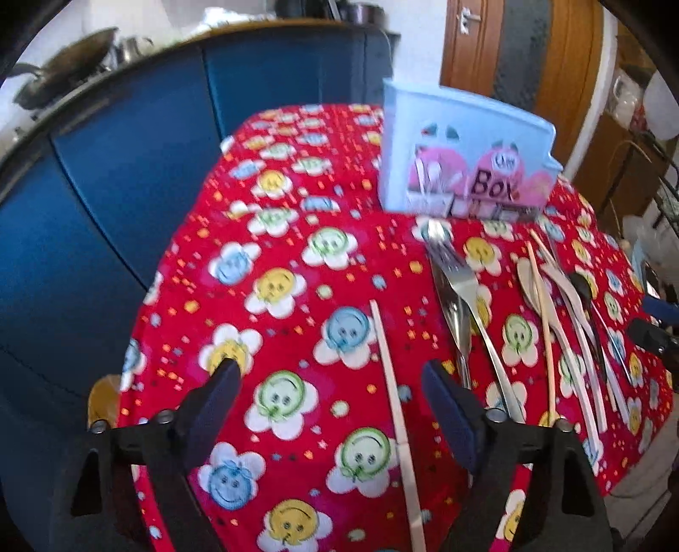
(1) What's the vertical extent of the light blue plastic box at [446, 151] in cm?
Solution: 10.6
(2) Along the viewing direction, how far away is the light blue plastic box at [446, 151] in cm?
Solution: 16.9
